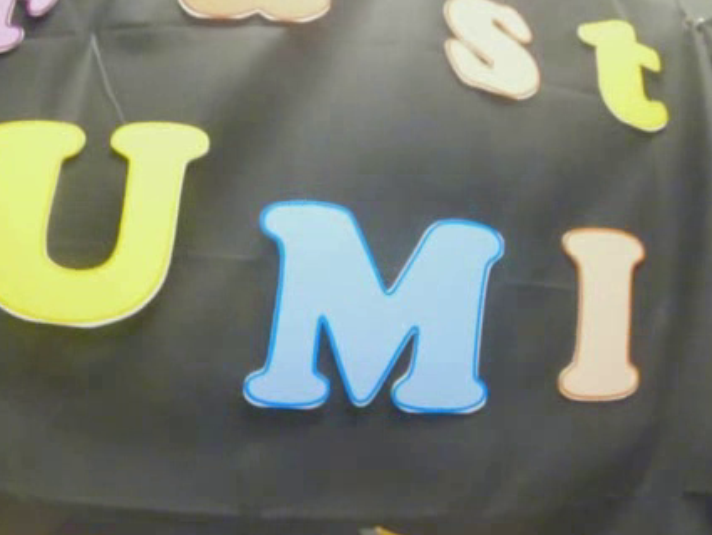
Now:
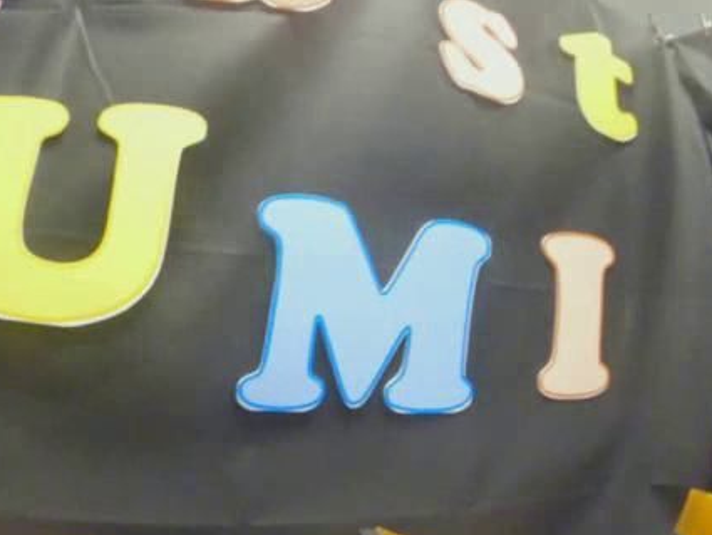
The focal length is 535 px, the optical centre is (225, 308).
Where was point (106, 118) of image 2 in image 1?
[118, 137]
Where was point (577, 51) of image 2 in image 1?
[597, 40]
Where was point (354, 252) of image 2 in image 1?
[357, 254]
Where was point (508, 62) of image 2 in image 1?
[521, 57]
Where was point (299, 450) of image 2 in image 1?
[306, 446]
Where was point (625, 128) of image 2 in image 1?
[654, 117]
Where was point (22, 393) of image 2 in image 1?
[48, 387]
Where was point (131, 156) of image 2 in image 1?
[140, 171]
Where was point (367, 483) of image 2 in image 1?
[375, 481]
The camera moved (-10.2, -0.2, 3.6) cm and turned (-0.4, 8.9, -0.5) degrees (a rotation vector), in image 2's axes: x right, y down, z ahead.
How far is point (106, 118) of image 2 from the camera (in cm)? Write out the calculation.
Same point in image 1: (118, 137)
Lens distortion: too large to triangulate
Depth ≈ 65.6 cm
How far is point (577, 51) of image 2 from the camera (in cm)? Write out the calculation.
Same point in image 1: (597, 40)
Lens distortion: too large to triangulate
Depth ≈ 75.0 cm
